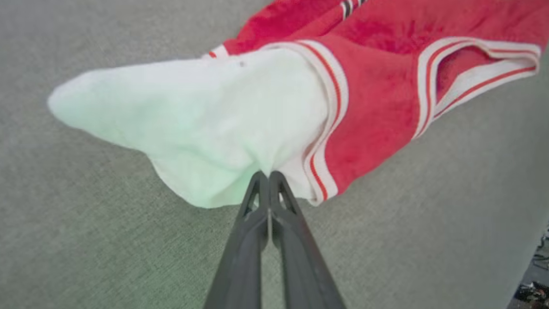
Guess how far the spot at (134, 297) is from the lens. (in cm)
12.5cm
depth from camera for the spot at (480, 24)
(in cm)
20.3cm
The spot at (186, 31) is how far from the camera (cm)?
17.2cm
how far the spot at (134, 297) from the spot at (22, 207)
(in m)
0.079m
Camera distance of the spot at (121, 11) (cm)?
16.9cm
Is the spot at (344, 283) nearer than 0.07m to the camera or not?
no
